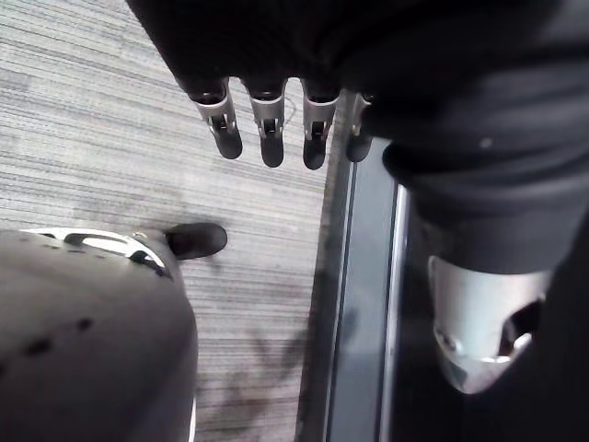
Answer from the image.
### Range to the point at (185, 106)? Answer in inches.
About 21.9 inches from the camera.

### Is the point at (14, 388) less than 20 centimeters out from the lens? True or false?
true

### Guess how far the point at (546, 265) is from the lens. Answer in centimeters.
Its depth is about 7.1 centimeters.

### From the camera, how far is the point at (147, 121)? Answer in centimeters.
The point at (147, 121) sits about 53.5 centimeters away.

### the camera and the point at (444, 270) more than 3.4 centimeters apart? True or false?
true

